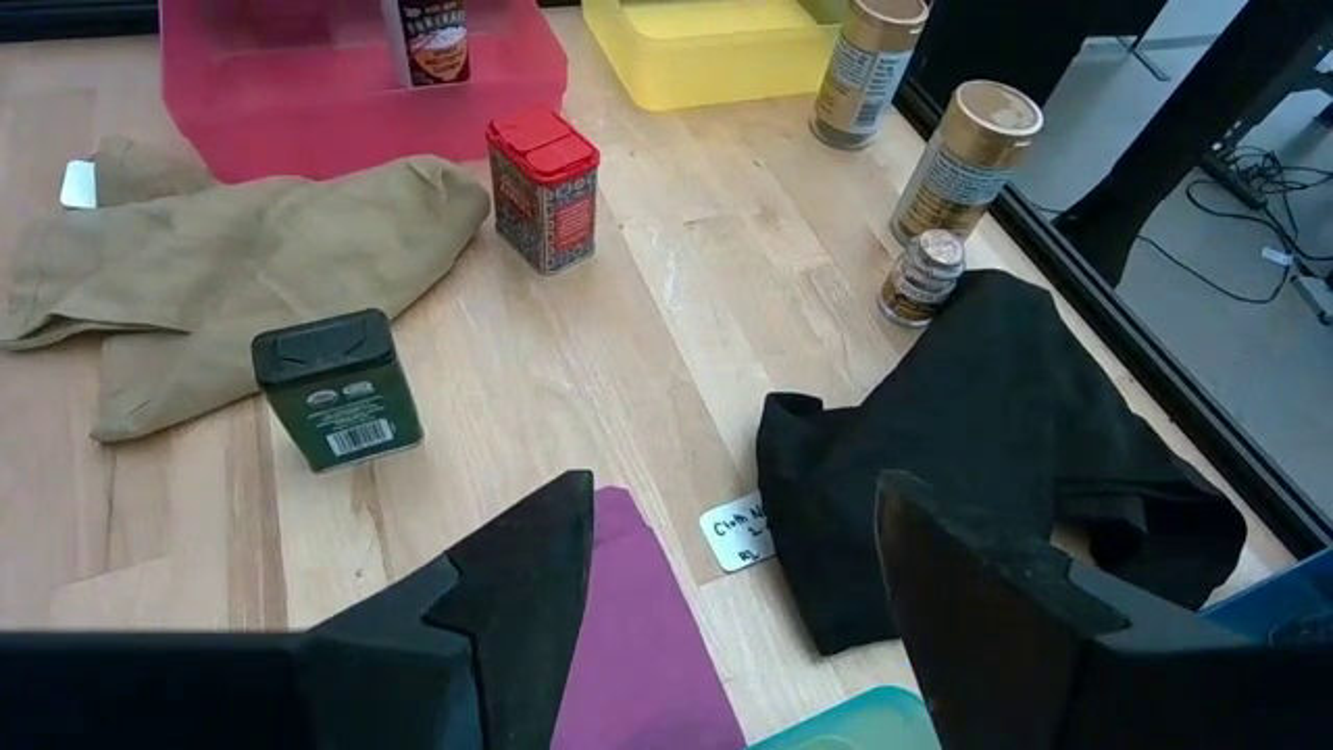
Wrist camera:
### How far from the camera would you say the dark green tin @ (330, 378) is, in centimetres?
29.7 centimetres

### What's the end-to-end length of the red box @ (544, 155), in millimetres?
101 millimetres

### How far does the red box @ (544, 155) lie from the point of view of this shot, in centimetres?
39.5 centimetres

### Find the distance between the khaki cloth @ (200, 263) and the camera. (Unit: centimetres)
39.0 centimetres

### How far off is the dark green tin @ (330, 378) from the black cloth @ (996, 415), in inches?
13.6 inches

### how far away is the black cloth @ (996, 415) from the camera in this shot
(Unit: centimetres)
38.2 centimetres

